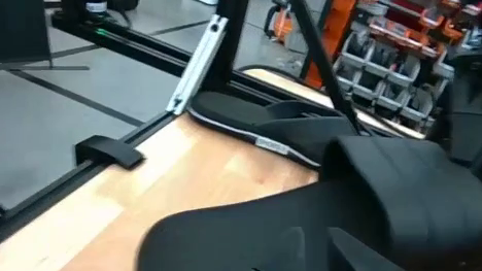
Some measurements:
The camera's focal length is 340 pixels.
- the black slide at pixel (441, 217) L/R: Right.
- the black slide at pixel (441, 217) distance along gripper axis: 5.7 centimeters.
